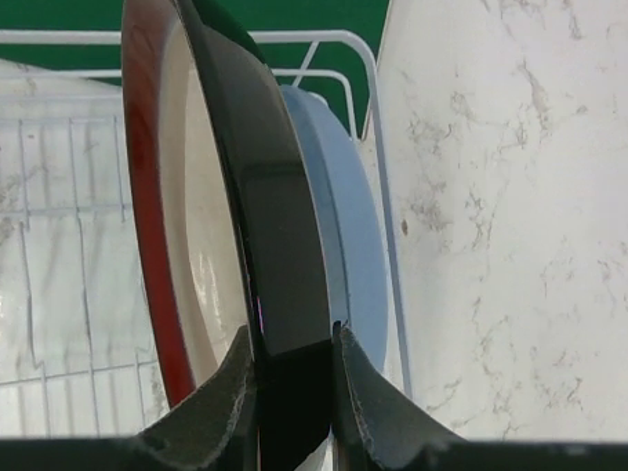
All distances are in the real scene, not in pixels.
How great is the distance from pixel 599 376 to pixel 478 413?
13.1 centimetres

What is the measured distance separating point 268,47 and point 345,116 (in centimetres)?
8.0

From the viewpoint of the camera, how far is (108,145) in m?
0.394

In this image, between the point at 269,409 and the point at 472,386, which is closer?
the point at 269,409

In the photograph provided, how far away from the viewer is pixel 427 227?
0.458 meters

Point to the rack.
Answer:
(20, 36)

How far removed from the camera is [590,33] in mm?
528

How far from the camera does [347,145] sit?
0.820ft

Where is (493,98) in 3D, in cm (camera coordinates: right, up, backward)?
(16.0, 12.2, -49.0)

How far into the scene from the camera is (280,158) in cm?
12.0

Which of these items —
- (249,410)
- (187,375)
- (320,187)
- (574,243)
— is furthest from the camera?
(574,243)

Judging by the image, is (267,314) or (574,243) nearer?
(267,314)

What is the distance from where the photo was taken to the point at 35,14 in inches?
14.82

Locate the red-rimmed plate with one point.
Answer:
(191, 206)

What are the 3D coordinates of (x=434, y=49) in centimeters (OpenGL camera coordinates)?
(10.4, 16.2, -47.8)

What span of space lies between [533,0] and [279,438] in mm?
524

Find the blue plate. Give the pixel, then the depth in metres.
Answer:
(344, 236), 0.228 metres

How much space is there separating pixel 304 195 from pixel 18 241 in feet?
1.053

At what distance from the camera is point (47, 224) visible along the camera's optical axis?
0.377 meters

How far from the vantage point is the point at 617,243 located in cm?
51.1
